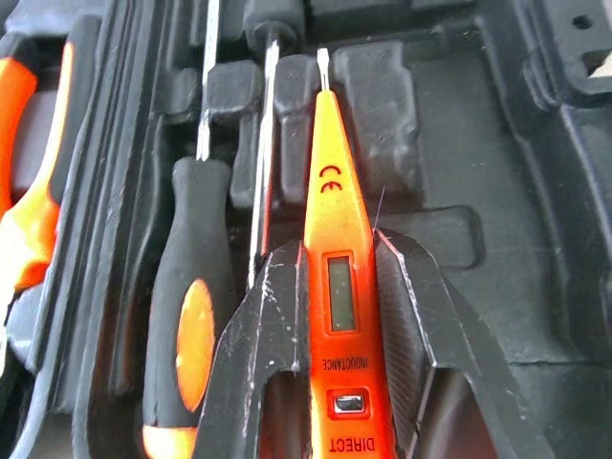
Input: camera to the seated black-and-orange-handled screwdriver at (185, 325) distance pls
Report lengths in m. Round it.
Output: 0.10 m
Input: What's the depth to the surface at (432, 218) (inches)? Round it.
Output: 4 in
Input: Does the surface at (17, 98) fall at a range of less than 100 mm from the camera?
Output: No
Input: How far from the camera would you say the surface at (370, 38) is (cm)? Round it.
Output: 14 cm
